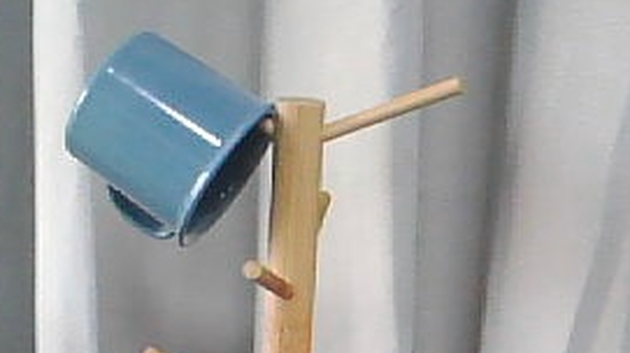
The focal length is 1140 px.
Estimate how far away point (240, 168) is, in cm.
51.2
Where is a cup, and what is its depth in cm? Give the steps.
Location: (166, 126)
Opposite edges: (83, 92), (240, 187)
Apparent size = √((240 − 83)² + (187 − 92)²) = 184 px
Real size ≈ 7.9 cm
Depth = focal length × real size ÷ apparent size = 1140 × 7.9 ÷ 184 = 48.9 cm
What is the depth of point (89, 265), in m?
0.670
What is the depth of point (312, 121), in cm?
48.2
